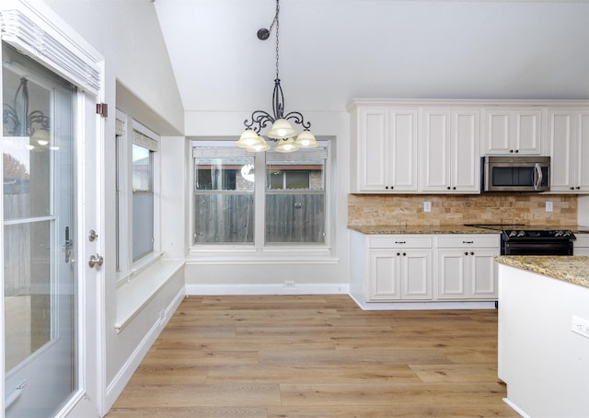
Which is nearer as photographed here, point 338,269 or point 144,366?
point 144,366

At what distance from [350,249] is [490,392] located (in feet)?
7.57

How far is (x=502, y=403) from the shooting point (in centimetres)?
206

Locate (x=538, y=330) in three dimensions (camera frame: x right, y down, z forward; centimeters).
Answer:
(132, 66, 182)

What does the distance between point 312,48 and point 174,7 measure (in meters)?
1.36

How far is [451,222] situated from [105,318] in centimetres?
394

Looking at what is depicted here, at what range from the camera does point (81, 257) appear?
5.83 ft

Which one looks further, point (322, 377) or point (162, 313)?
point (162, 313)

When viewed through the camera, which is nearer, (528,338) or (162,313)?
(528,338)

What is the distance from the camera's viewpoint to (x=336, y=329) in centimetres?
321

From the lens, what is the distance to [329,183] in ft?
14.7

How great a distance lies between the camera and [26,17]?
1.27m

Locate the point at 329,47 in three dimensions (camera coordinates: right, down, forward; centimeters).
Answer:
(37, -168, 351)

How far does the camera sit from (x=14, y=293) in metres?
1.38

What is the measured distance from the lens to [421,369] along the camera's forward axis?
246 cm

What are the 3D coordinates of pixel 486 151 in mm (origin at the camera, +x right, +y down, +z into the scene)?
(2239, -671, 3953)

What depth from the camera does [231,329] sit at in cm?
318

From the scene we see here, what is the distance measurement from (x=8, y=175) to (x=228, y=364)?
1.86 m

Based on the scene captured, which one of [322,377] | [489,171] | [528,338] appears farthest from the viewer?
[489,171]

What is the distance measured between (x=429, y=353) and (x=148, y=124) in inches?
134

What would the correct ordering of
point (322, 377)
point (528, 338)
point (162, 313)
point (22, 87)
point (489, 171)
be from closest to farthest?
point (22, 87) < point (528, 338) < point (322, 377) < point (162, 313) < point (489, 171)

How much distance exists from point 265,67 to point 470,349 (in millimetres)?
3337

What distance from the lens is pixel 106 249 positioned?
6.49ft
